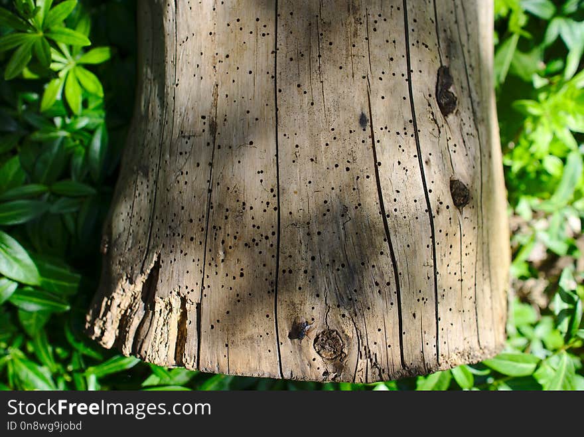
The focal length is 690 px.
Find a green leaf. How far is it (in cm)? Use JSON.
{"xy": [513, 364], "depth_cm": 54.2}
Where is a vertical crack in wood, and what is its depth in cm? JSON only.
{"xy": [387, 226], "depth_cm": 43.2}
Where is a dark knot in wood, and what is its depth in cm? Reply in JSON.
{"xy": [445, 91], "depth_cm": 45.4}
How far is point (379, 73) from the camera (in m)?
0.437
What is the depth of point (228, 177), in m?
0.438
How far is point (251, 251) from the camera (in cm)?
43.3
